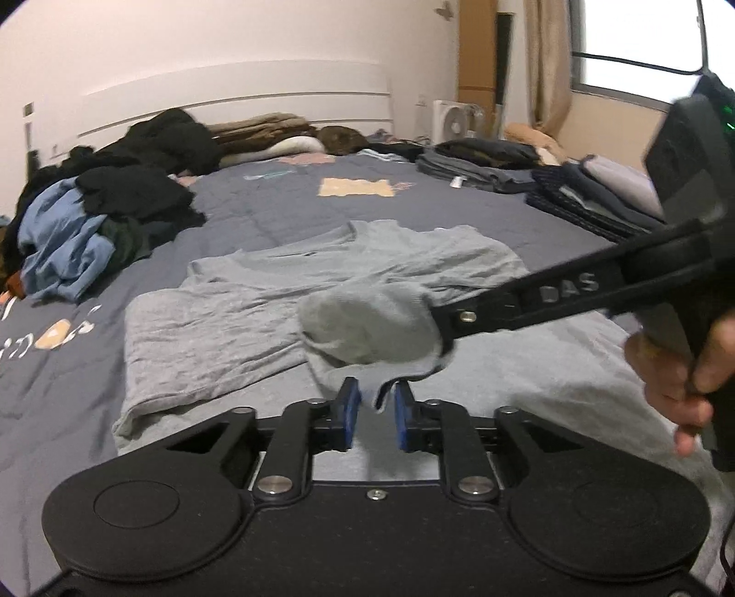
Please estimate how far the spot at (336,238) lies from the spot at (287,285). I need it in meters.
~0.147 meters
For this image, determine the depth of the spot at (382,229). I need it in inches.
~19.7 inches
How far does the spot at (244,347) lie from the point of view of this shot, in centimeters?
~27.8 centimeters
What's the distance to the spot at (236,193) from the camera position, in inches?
~30.7 inches
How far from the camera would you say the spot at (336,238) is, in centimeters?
~49.4 centimeters
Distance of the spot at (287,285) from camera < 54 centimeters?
yes
